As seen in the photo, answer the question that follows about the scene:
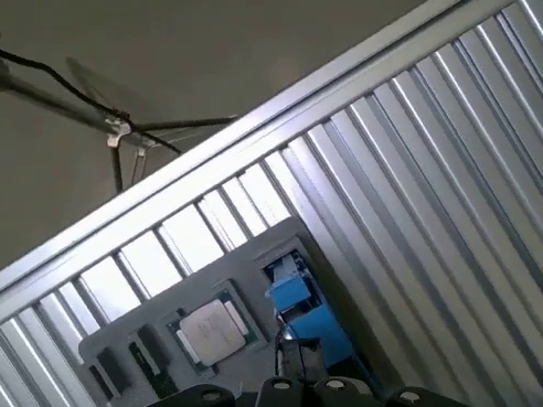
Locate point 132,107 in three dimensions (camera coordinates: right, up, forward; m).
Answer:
(-0.373, 0.258, 1.182)

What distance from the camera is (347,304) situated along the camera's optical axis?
34.7cm

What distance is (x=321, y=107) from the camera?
1.167 feet

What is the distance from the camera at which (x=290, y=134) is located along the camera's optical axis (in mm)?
354

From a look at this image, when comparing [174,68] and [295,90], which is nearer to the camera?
[295,90]

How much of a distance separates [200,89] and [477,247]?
966 mm

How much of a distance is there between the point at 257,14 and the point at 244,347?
1069mm

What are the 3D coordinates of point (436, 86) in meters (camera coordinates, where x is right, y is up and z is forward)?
(0.133, 0.094, 0.360)

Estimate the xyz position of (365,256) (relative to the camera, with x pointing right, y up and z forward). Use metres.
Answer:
(0.075, -0.043, 0.350)

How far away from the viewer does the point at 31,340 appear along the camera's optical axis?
1.127ft

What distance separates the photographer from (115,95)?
1186mm

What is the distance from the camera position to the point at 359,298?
347 millimetres

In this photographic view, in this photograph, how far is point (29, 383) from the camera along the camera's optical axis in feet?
1.119

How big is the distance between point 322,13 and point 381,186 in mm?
980

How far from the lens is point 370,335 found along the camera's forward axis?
0.346 meters

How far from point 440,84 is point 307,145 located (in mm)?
119

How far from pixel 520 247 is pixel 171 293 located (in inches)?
11.04

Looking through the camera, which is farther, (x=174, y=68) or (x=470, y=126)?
(x=174, y=68)

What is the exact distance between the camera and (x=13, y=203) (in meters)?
1.171

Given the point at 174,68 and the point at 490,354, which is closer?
the point at 490,354

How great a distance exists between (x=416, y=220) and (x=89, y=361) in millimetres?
279
